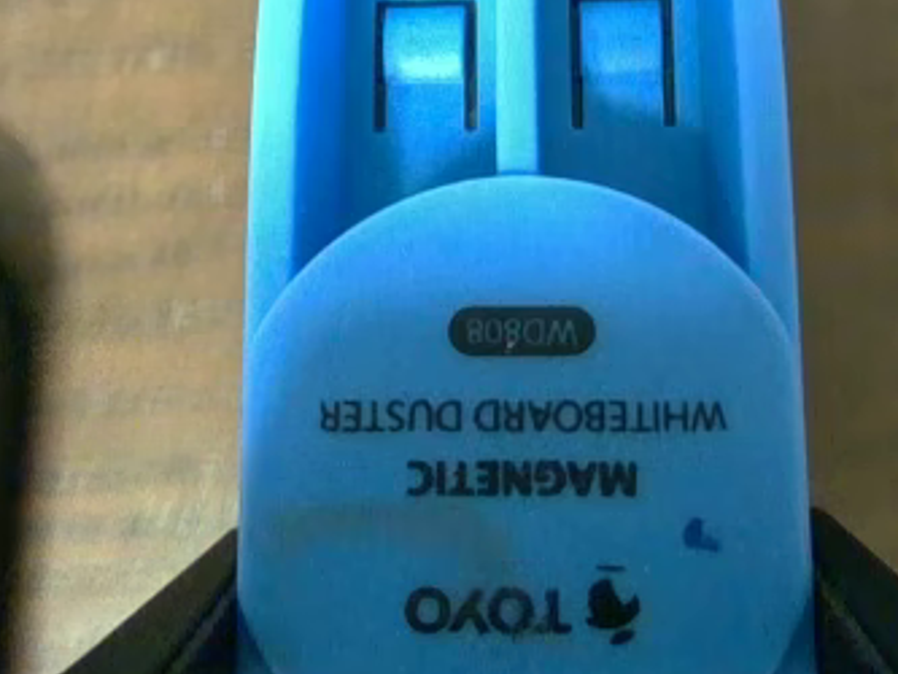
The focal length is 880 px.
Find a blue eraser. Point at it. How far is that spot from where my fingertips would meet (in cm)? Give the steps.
Where the fingertips would meet: at (534, 584), depth ≈ 9.5 cm
Blue eraser: at (524, 505), depth ≈ 7.5 cm
Forward = object depth − fingertip depth = 7.5 − 9.5 = -2.0 cm
Right of the fingertips ≈ -0.1 cm
Down from the fingertips ≈ -1.4 cm
Total distance = √(forward² + right² + down²) = √((-2.0)² + (-0.1)² + (-1.4)²) = 2.4 cm
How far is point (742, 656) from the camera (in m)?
0.073
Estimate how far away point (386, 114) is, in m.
0.093
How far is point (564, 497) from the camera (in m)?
0.075
